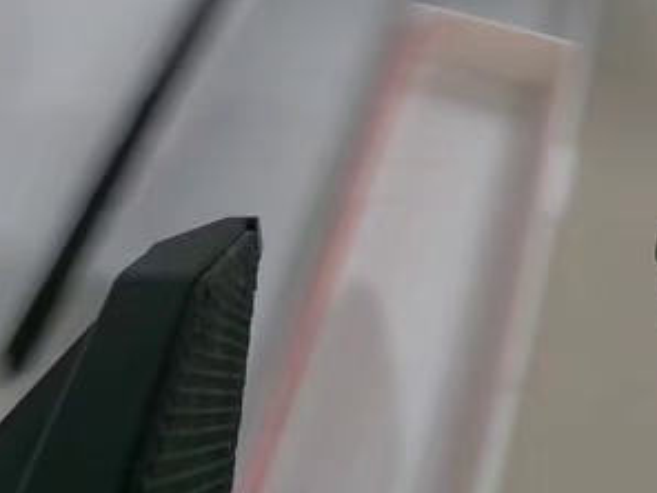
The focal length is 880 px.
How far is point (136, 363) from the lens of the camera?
0.070 m

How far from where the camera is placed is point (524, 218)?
0.607ft

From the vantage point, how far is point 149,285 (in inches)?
3.11

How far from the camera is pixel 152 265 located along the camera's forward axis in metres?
0.084

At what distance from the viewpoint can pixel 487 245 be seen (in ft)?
0.596

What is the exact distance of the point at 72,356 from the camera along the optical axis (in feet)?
0.243

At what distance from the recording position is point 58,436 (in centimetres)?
6.7

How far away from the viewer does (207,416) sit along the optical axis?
0.077m

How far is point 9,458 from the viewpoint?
0.067 meters
